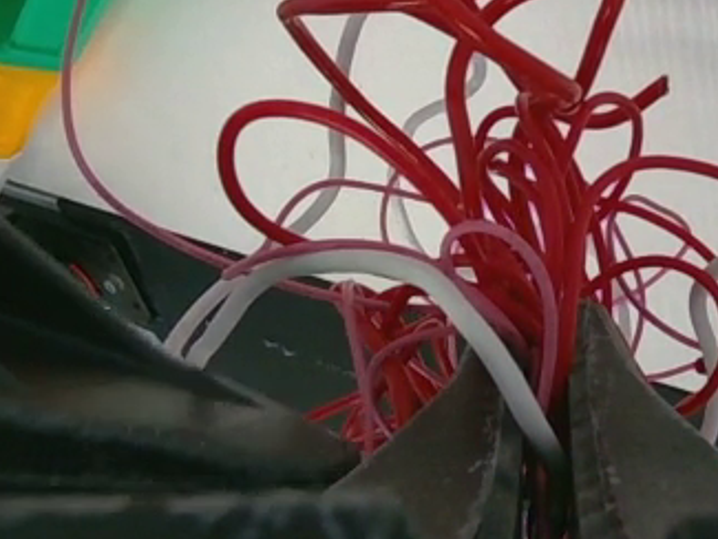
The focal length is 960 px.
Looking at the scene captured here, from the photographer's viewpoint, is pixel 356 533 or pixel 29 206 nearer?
pixel 356 533

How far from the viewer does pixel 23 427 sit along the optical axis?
0.094 m

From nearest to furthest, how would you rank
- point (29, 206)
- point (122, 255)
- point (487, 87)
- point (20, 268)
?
point (20, 268)
point (487, 87)
point (122, 255)
point (29, 206)

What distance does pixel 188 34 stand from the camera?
0.447 metres

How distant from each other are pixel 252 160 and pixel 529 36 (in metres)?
0.197

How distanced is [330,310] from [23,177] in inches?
10.49

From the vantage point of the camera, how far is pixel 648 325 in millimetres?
358

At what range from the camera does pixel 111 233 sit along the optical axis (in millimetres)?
639

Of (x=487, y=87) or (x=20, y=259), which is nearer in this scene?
(x=20, y=259)

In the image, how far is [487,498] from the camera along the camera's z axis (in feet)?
0.241

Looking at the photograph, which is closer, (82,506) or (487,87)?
(82,506)

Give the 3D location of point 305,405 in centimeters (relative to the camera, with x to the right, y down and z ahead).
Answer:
(-3.1, 8.2, 60.9)

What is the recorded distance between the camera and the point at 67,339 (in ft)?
0.403

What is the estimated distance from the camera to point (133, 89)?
51.0 centimetres

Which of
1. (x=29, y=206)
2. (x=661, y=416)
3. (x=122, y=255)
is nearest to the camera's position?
(x=661, y=416)

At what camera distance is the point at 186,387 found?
116mm

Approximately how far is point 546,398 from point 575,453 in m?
0.016

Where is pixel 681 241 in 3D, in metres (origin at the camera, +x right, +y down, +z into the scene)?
(0.114, -0.010, 0.326)

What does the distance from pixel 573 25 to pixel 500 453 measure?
0.242 m

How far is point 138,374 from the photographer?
0.117 meters

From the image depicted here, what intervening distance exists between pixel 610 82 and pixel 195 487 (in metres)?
0.240

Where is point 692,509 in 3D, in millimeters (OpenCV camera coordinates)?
(25, 18, 70)

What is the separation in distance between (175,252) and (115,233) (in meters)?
0.057
